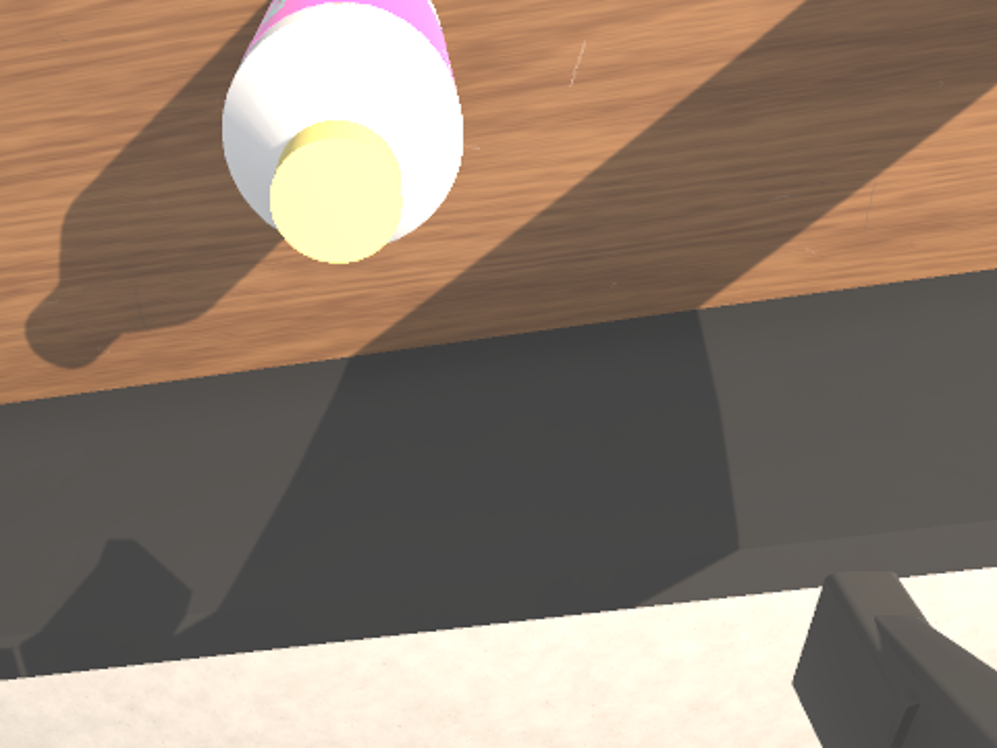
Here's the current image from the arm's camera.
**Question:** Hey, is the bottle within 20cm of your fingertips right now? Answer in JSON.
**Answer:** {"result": true}

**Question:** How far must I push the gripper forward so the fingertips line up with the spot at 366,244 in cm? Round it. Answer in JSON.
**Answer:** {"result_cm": 12}

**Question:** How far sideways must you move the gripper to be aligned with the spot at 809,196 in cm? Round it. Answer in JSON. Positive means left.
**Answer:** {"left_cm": -17}

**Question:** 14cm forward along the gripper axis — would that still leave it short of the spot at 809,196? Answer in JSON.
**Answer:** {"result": true}

